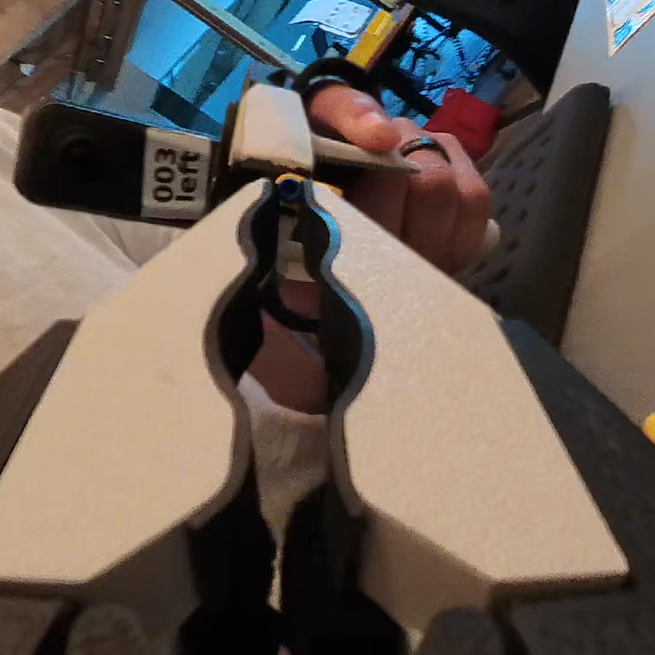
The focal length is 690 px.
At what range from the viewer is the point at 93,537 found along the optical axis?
0.07 meters

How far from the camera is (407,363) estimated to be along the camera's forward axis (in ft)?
0.29

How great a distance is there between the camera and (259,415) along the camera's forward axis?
362 millimetres

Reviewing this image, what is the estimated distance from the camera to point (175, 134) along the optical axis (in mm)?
293

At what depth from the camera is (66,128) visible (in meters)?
0.27

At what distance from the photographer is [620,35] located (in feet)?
1.46

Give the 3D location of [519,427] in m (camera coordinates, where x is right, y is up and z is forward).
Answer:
(0.022, -0.011, 0.082)

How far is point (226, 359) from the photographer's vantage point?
0.10 metres

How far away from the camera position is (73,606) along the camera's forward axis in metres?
0.06

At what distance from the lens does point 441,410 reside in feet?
0.27
